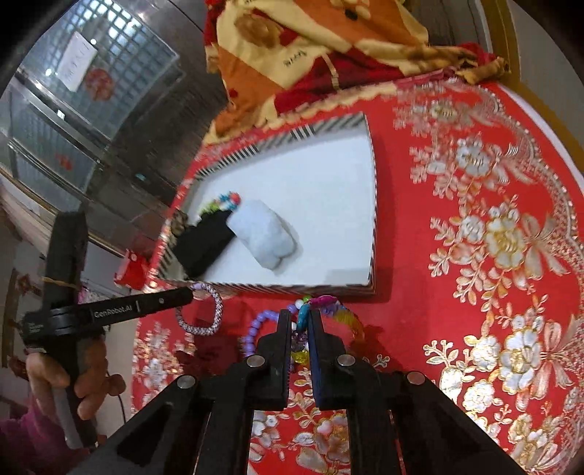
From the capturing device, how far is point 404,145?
234mm

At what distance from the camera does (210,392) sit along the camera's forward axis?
0.061 m

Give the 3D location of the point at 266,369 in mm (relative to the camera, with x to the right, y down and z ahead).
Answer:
(-10, 40, 74)

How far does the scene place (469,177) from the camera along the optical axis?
17.6 cm

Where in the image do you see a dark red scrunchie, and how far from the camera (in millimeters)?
(215,350), 218 millimeters

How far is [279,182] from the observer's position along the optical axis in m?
0.304

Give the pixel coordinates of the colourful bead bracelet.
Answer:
(323, 301)

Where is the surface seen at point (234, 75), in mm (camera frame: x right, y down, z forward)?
(-146, -451, 400)

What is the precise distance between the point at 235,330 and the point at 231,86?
546 mm

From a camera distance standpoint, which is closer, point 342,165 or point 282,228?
point 282,228

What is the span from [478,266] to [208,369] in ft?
0.939

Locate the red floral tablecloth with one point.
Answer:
[492, 255]

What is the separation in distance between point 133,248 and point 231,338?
8.078 ft

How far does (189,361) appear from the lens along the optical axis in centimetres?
23.0

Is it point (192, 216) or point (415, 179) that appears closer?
point (415, 179)

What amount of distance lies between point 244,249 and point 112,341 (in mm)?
3313

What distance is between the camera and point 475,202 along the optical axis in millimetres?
166

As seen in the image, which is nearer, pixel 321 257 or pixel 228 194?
pixel 321 257

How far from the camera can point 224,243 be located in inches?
11.53

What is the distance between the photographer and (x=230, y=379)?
6.6 centimetres
